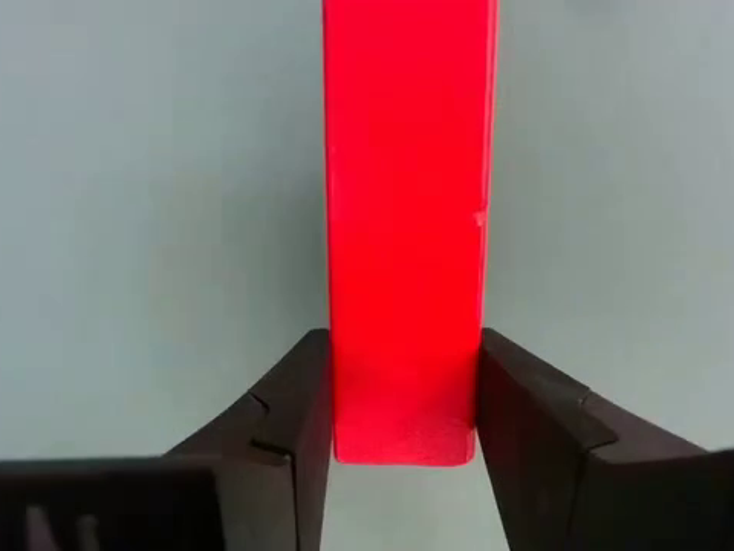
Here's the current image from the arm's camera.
Weighing the bright red bar at (405, 215) against the surface at (592, 368) for camera distance, the nearer is the bright red bar at (405, 215).
Relative to the camera, the surface at (337, 495) sits at a depth of 15 cm.
By my estimate, the surface at (155, 225) is 14 cm from the camera.
The distance from the camera to the surface at (162, 46) comes out to 13 cm.
The additional distance from the camera to the surface at (94, 334), beyond the surface at (375, 135), is 6 cm.
Relative to the camera, the surface at (165, 274) sits at a depth of 14 cm.
